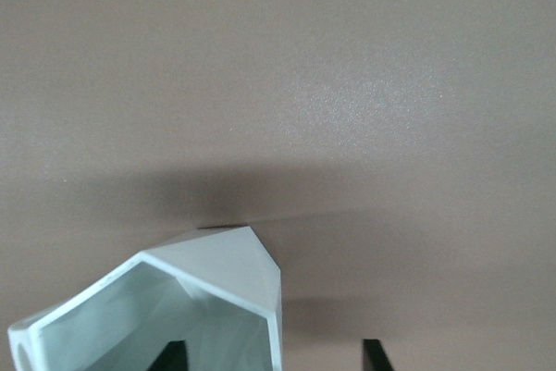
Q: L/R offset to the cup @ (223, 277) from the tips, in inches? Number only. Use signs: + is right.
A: -0.7
